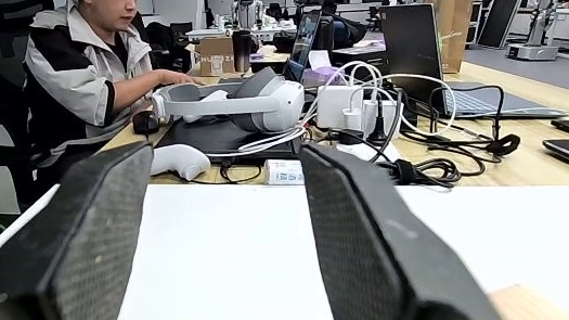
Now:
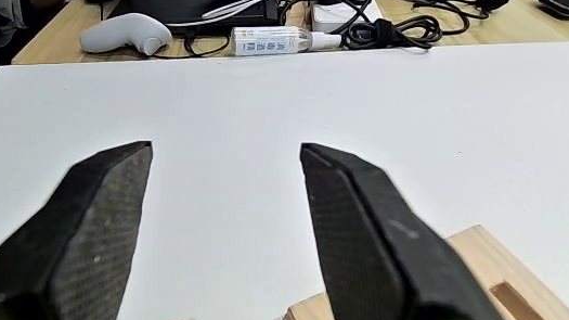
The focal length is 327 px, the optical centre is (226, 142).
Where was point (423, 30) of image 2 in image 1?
[442, 171]
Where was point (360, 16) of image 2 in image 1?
[381, 156]
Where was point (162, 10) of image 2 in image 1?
[200, 142]
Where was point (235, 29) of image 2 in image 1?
[268, 161]
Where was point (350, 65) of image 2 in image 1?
hidden
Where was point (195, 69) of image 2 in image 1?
[231, 195]
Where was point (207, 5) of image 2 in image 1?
[241, 140]
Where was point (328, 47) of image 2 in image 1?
hidden
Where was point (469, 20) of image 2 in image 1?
[484, 163]
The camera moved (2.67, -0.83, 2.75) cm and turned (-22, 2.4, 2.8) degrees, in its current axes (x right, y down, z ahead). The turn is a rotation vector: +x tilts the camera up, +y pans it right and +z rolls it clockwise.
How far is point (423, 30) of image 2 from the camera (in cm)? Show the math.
Same point in image 1: (442, 171)
Lens distortion: small
Corrected for the turn = (442, 171) rotated by (22, -2.4, -2.8) degrees = (430, 33)
Disparity in x = 430 - 423 = 7 px, too small to triangulate
Estimated depth ≈ 46.2 cm
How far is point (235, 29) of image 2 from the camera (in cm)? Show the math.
Same point in image 1: (268, 161)
Lens distortion: small
Corrected for the turn = (268, 161) rotated by (22, -2.4, -2.8) degrees = (254, 30)
Disparity in x = 254 - 235 = 19 px
Pixels from centre = 254 - 226 = 28 px
Depth = (focal length * move right - pixels from centre * move ahead) / disparity = (327 * 2.67 - 28 * 2.75) / 19 = (873.09 - 77) / 19 = 796.09 / 19 = 41.9 cm
